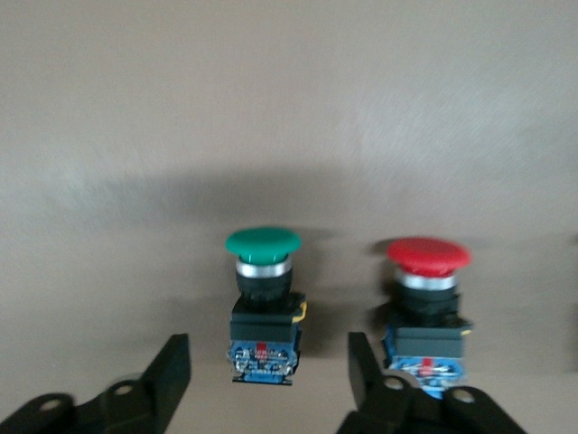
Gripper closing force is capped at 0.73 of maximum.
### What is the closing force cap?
0.73 of maximum

### what is distance of the red-capped button at pixel (427, 304) to the camera
[m]
About 0.168 meters

### Next: the spot at pixel (342, 77) or the spot at pixel (192, 391), which is closer to the camera?
The spot at pixel (342, 77)

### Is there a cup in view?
No, there isn't.

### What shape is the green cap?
It is a rounded, mushroom-like dome.

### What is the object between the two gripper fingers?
A green push button

### Calculate the distance from the red-capped button at pixel (427, 304) to the green-capped button at pixel (262, 304). [m]
About 0.081 meters

### Could you estimate how far the green-capped button at pixel (262, 304) is from the camera (m)?
About 0.178 meters

